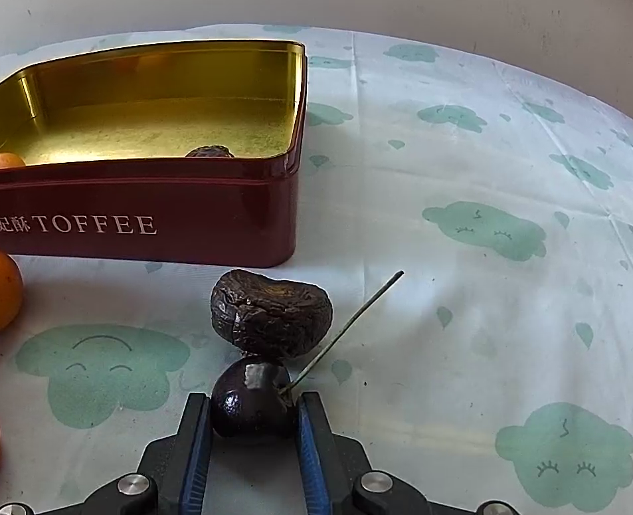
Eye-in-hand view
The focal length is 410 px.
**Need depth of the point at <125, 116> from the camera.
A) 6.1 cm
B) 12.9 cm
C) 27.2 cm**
C

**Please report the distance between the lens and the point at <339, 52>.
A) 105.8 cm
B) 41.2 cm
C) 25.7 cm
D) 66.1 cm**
B

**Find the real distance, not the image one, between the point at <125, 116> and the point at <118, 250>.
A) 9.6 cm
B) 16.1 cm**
B

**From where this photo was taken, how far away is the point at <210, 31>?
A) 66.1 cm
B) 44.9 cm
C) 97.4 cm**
B

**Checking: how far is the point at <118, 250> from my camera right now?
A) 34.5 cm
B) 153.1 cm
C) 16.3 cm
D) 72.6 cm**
C

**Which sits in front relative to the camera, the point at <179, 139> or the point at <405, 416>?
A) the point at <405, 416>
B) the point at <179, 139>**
A

